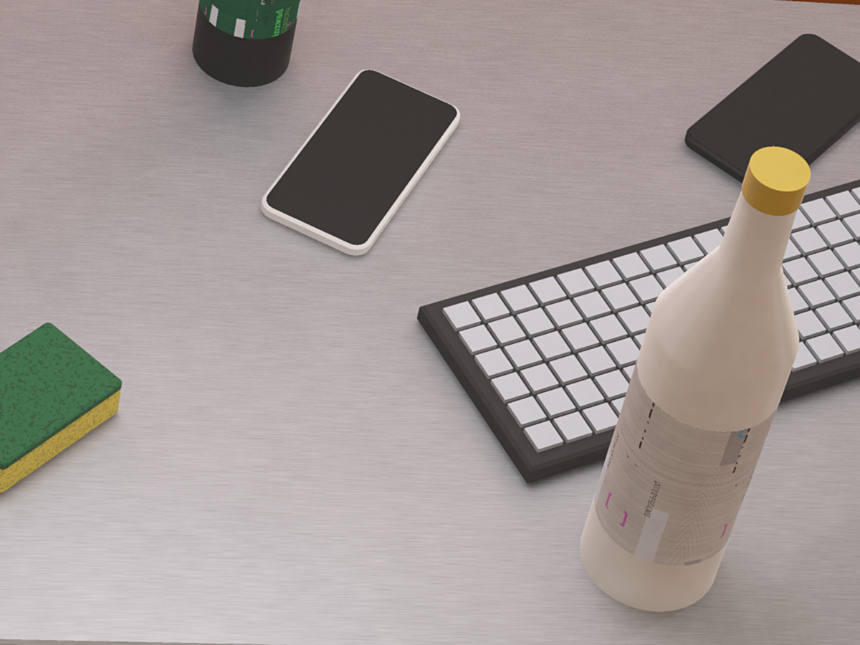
- In this picture, how far from the camera is pixel (135, 454) in feet?
- 6.0 ft
- In this picture, how far from the camera is the phone at (782, 107) in feet?
- 6.8 ft
- In this picture, how far from the camera is pixel (841, 94) in feet?
- 6.9 ft
- In this picture, how far from the camera is the bottle at (699, 404) in feet?
- 5.5 ft
- In this picture, how far from the camera is pixel (628, 366) in feet?
- 6.2 ft
- In this picture, how far from the camera is pixel (411, 598) in feet?
- 5.8 ft
- Which of the two, pixel (736, 224) or pixel (357, 155), is further from the camera?
- pixel (357, 155)
- Distance of pixel (634, 441) from the lens in feet?
- 5.7 ft
